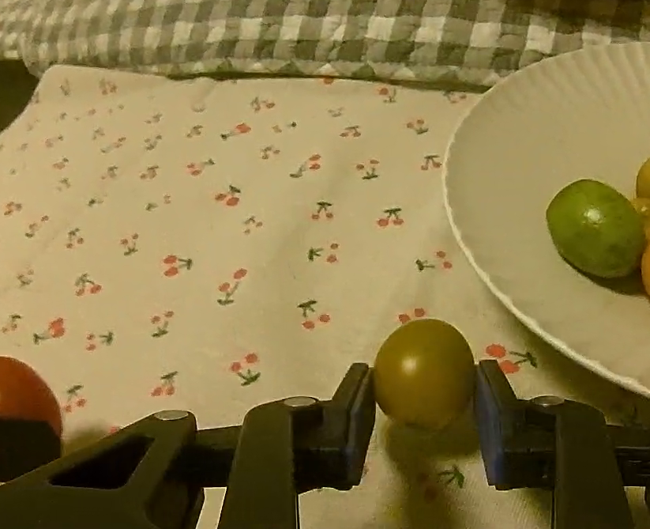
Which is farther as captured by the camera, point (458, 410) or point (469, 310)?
point (469, 310)

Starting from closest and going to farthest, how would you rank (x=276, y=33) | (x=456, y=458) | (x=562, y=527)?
(x=562, y=527) < (x=456, y=458) < (x=276, y=33)

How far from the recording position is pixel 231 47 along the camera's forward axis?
370 mm

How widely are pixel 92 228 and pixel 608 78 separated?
0.267 m

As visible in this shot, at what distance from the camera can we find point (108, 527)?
0.205 ft

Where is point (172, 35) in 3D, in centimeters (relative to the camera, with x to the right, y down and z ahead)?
(-11.5, -16.1, 39.5)

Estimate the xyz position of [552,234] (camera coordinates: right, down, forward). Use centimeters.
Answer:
(7.3, -0.9, 18.1)

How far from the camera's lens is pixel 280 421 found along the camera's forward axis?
0.310 ft

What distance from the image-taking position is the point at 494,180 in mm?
204

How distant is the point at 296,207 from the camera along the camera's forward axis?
261 mm

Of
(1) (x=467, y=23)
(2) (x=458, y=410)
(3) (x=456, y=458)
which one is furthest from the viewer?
(1) (x=467, y=23)

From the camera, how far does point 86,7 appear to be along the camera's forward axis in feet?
1.473

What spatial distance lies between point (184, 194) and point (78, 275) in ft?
0.223

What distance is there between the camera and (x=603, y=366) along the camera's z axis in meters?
0.131

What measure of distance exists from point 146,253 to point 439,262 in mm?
136

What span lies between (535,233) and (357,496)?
0.340ft

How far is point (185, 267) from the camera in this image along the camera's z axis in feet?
0.836

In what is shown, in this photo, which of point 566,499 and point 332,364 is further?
point 332,364

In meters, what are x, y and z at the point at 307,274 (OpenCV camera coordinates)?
(-0.007, 0.004, 0.231)

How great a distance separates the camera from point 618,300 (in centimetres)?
16.9

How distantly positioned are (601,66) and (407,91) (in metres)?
0.113

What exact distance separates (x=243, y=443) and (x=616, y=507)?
0.054 metres

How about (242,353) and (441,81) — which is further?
(441,81)
